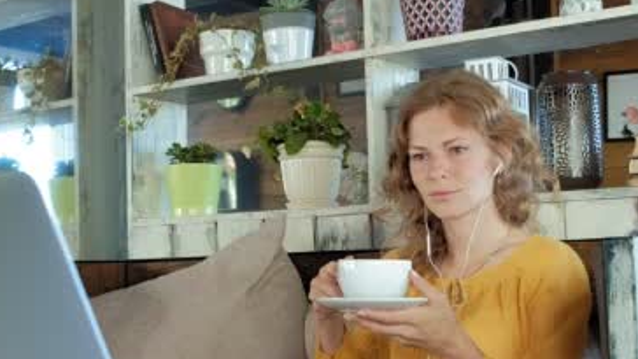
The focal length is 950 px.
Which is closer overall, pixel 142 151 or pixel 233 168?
pixel 142 151

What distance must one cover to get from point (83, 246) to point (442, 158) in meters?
1.55

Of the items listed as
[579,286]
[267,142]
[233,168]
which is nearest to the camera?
[579,286]

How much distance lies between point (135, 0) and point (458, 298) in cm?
141

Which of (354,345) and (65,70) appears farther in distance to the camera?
(65,70)

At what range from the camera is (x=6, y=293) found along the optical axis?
0.56m

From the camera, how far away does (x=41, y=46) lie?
3.44 meters

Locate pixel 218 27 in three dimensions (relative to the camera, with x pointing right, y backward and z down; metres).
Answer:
(-0.25, -2.38, -0.38)

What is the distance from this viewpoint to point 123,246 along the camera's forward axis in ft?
9.67

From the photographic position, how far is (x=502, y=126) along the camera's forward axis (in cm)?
161

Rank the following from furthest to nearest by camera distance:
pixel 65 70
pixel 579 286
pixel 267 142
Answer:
pixel 65 70
pixel 267 142
pixel 579 286

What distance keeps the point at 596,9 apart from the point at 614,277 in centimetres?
84

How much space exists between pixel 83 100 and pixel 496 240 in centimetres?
157

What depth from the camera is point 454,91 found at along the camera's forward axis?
5.32 ft

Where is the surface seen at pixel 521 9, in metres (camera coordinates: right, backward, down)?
(1.02, -4.78, -0.86)

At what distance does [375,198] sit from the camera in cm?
207

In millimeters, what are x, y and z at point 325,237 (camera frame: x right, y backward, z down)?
(14, -2154, 131)

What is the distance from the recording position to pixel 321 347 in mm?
1565

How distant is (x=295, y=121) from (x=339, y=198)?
0.93 ft

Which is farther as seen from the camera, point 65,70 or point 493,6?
point 493,6

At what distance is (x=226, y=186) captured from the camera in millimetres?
4415

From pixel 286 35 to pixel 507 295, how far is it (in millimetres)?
1027

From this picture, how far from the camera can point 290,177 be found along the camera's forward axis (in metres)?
2.17
